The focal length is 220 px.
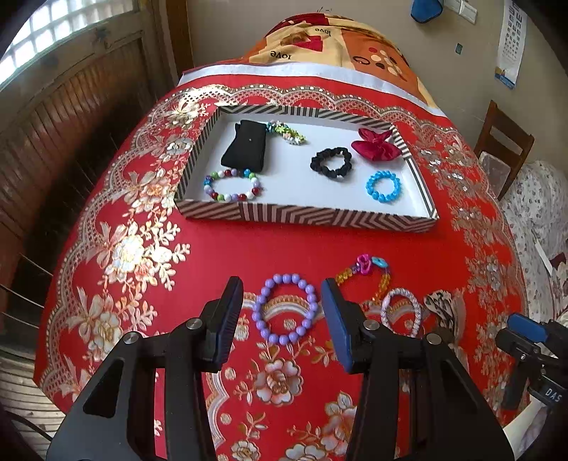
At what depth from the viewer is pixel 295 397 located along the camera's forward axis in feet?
0.540

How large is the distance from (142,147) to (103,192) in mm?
118

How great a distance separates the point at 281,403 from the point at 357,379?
0.078 meters

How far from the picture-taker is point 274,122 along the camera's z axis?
0.345m

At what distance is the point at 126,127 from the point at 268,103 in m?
0.435

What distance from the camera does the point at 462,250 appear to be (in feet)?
0.830

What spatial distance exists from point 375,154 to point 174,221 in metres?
0.307

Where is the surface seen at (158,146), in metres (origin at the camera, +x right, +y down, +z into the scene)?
(-0.226, -0.158, 0.337)

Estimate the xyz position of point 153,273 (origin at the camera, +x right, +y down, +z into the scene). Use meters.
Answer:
(-0.148, 0.048, 0.220)

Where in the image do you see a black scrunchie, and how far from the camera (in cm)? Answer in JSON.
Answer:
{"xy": [331, 162], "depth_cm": 32.0}

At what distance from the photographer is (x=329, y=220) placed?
249mm

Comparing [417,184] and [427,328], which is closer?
[427,328]

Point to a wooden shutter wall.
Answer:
(71, 117)

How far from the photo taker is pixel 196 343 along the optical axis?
0.069 m

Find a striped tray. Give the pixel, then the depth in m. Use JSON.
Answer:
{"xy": [305, 216], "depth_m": 0.242}

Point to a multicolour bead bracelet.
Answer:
(231, 185)

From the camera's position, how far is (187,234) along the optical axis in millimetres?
248

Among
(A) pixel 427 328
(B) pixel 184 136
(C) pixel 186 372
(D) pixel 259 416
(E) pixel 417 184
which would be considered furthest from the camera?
(B) pixel 184 136

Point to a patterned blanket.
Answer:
(331,45)

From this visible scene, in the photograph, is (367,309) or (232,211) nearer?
(367,309)

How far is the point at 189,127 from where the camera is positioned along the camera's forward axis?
0.368 m

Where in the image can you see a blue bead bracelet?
[383,185]

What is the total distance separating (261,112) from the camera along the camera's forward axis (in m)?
0.354
